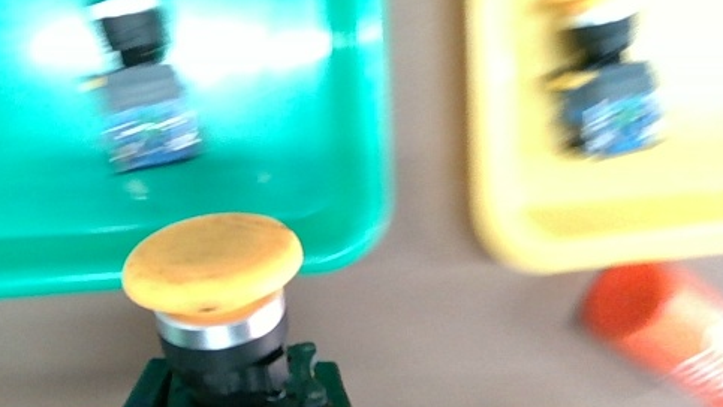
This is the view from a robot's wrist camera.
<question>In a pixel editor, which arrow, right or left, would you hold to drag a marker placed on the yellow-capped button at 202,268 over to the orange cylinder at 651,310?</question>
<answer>Right</answer>
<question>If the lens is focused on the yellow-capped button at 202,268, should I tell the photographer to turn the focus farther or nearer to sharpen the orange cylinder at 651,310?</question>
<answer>Farther</answer>
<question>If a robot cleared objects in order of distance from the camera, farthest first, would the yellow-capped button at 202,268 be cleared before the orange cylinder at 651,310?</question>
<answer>No</answer>
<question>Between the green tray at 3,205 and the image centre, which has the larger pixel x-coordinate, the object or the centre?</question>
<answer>The centre</answer>
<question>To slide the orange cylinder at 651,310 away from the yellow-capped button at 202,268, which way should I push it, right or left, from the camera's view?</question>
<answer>Right</answer>
